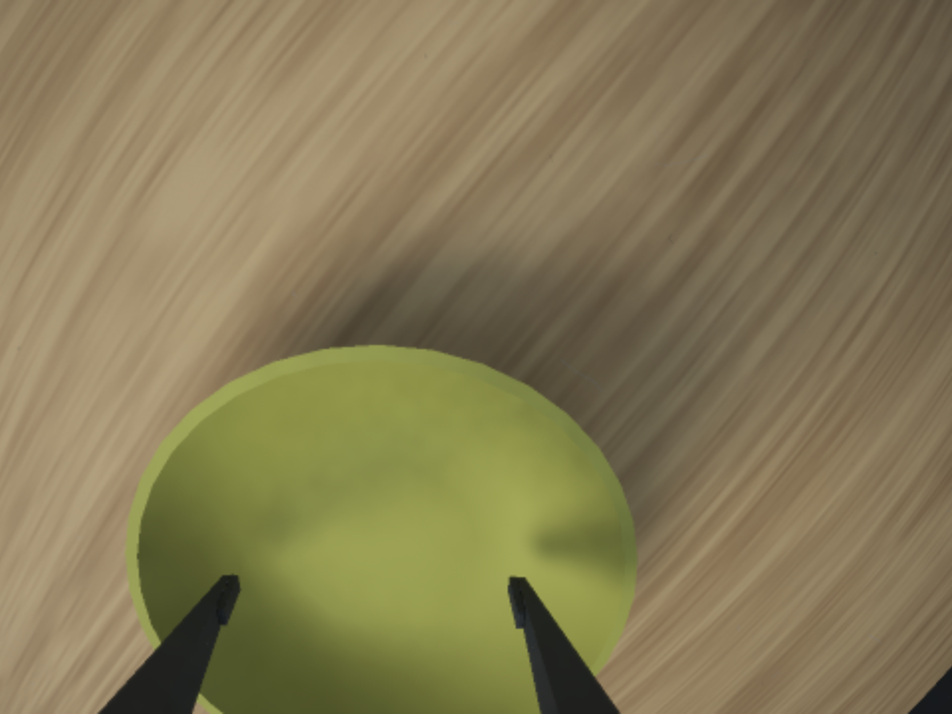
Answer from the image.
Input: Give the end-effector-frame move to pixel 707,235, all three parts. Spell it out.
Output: eight centimetres to the right, eight centimetres up, two centimetres forward
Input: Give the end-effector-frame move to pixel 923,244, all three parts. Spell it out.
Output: sixteen centimetres to the right, nine centimetres up, two centimetres forward
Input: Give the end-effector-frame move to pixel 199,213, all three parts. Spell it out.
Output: four centimetres to the left, nine centimetres up, two centimetres forward
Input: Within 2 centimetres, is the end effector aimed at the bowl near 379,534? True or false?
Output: true
